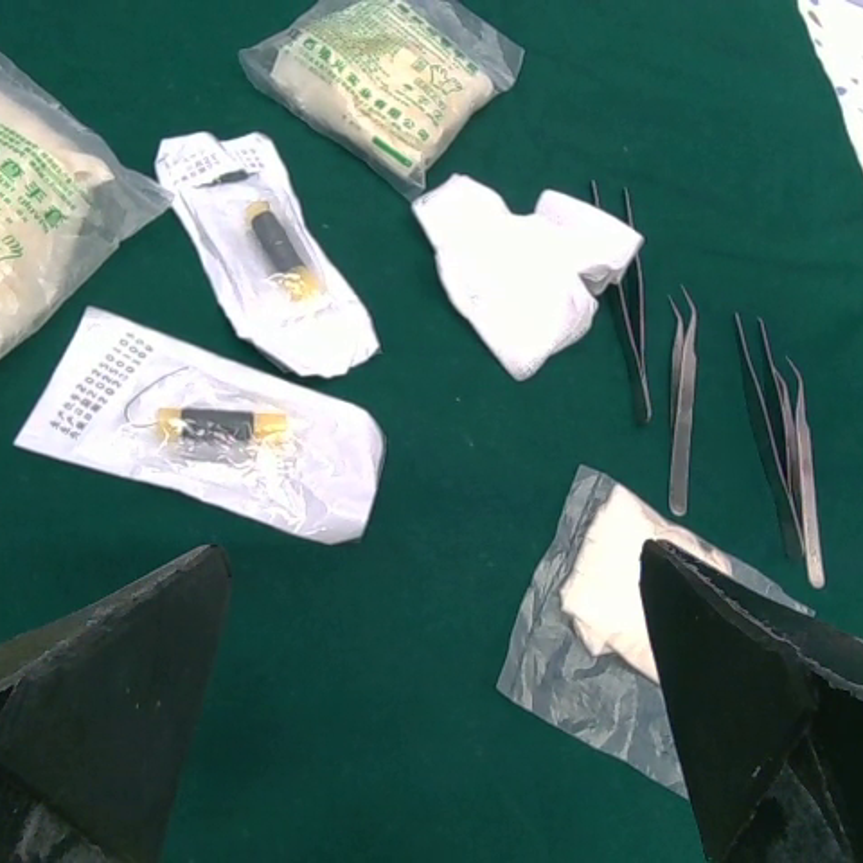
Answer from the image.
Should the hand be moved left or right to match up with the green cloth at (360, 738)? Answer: left
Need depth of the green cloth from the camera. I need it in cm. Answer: 22.7 cm
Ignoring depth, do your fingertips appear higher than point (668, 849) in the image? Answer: yes
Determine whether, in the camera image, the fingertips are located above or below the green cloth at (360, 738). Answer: above
